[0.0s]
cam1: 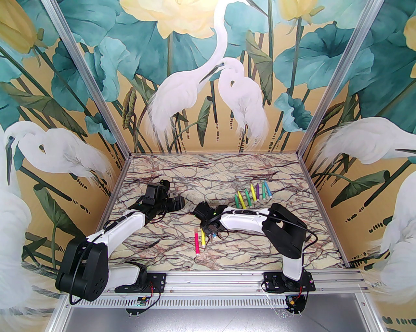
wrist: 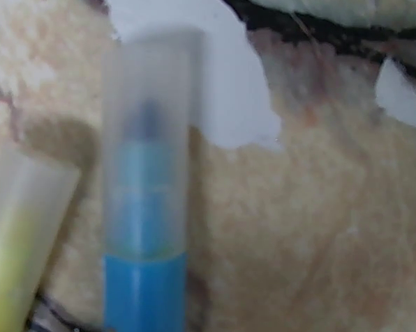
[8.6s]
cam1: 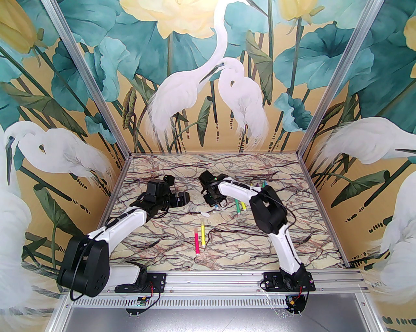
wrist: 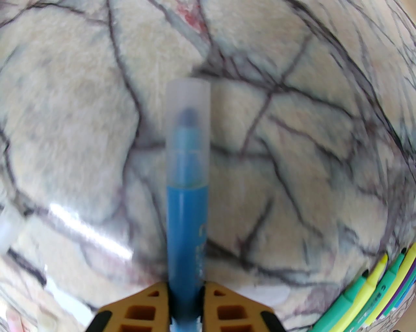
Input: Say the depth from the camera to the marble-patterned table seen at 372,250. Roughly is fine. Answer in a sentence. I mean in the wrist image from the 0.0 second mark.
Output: The depth of the marble-patterned table seen at 372,250 is 96 mm.
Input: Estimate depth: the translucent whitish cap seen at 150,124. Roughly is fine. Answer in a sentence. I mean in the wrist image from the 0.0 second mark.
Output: Measured from the camera, the translucent whitish cap seen at 150,124 is 75 mm away.
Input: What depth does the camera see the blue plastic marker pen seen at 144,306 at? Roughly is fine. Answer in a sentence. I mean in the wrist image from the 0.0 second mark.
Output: Judging by eye, the blue plastic marker pen seen at 144,306 is 76 mm from the camera.
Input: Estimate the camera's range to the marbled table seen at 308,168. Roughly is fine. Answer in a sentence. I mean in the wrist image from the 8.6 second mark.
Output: The marbled table seen at 308,168 sits 92 mm from the camera.
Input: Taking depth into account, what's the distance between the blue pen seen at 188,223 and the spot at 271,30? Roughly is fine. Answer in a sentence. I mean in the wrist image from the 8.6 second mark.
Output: The estimated distance from the spot at 271,30 to the blue pen seen at 188,223 is 94 mm.
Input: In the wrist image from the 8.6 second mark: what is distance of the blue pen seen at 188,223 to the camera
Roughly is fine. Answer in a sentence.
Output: The blue pen seen at 188,223 lies at roughly 73 mm from the camera.
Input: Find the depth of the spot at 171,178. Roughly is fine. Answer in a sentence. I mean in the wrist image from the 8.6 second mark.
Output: From the lens, the spot at 171,178 is about 73 mm away.
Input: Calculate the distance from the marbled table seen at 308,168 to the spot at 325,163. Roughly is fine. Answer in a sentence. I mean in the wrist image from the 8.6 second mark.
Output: Measured point to point, the marbled table seen at 308,168 and the spot at 325,163 are 11 mm apart.
